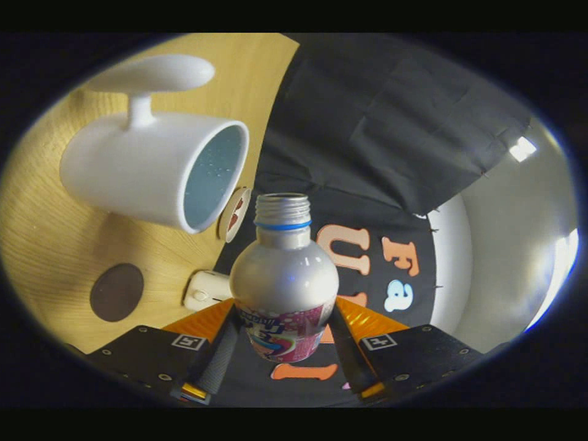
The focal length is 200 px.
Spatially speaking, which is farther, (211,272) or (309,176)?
(309,176)

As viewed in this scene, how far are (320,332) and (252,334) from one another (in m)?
0.046

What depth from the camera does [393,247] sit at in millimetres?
887

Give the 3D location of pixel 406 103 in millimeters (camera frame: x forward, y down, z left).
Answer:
(510, -479, -407)

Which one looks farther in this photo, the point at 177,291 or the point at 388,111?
the point at 388,111

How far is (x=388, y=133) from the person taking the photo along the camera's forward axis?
637mm

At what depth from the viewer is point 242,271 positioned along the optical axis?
0.103 metres

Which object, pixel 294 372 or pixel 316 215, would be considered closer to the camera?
pixel 294 372

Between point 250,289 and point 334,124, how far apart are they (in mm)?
719

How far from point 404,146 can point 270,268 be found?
829 mm

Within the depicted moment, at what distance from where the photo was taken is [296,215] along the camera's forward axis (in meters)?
0.098

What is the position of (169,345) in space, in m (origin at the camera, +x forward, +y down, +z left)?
(0.059, 0.063, 0.054)

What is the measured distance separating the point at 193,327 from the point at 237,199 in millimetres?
399

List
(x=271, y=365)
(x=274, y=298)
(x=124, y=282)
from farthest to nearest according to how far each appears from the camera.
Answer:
(x=271, y=365) > (x=124, y=282) > (x=274, y=298)

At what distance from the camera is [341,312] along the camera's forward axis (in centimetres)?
11.1

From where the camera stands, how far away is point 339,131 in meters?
0.665

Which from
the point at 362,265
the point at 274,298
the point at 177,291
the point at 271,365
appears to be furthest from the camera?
the point at 362,265

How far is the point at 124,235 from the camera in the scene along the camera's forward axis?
0.125 m

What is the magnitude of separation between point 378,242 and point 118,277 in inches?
36.89

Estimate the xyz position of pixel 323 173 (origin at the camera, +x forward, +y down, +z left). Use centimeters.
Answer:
(84.2, -23.6, -12.7)

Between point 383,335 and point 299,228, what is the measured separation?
0.076 meters

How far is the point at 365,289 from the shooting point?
759 millimetres

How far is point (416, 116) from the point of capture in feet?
1.783
